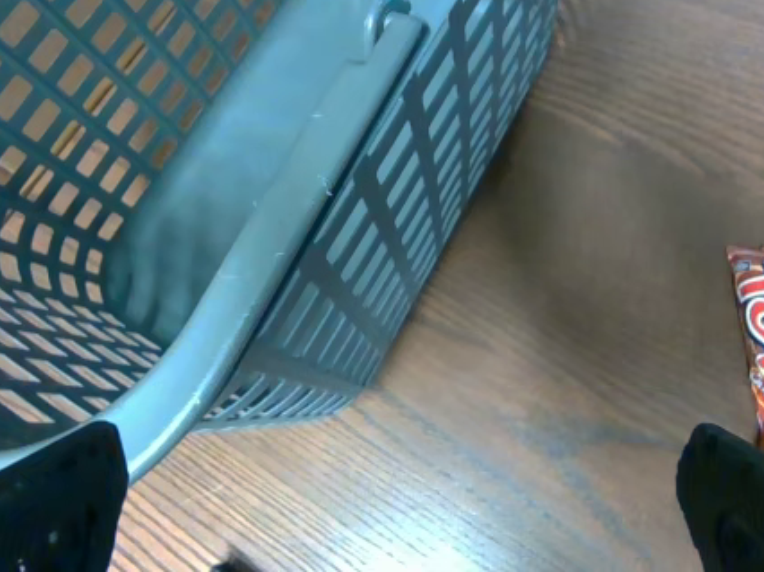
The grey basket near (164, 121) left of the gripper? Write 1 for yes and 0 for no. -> 1
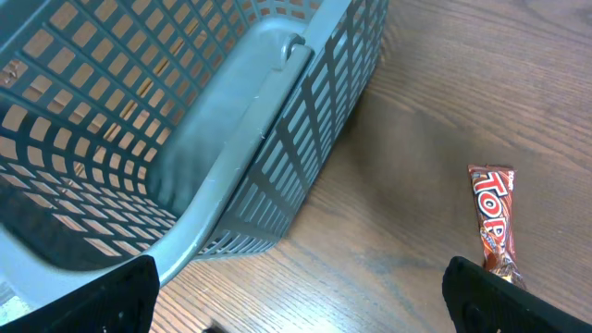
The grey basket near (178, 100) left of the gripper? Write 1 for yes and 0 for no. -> 1
